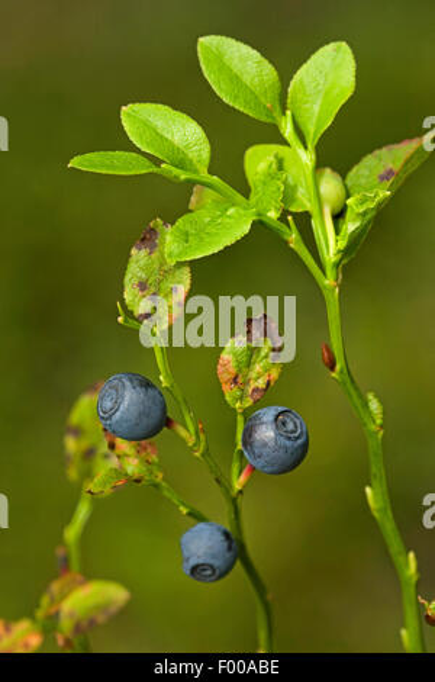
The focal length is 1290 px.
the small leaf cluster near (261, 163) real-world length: 4 centimeters
